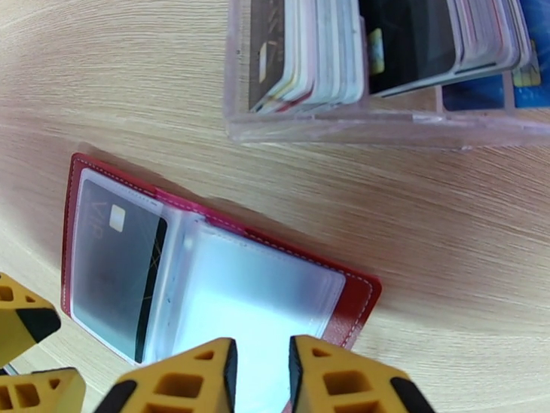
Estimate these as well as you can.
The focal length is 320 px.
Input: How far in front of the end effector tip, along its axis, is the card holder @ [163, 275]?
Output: 0.041 m
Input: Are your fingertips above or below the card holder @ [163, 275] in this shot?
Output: Below
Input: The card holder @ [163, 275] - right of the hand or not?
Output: No
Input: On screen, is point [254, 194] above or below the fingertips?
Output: Above
